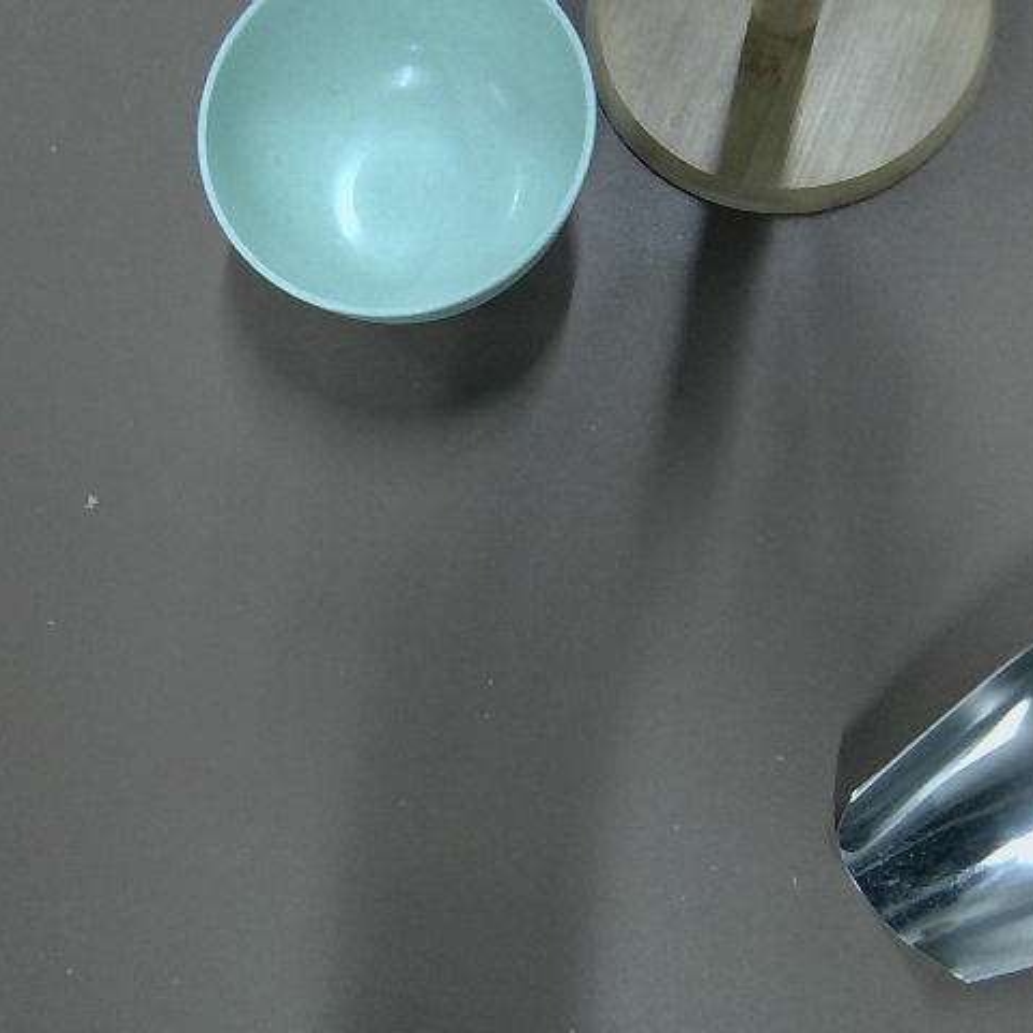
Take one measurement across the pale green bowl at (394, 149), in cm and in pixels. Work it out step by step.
Actual span ≈ 13.0 cm
Edges: (201, 161), (588, 161)
Span in pixels = 588 - 201 = 387 px
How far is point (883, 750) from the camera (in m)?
0.345
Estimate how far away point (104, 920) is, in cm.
36.7
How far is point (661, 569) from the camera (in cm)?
36.0
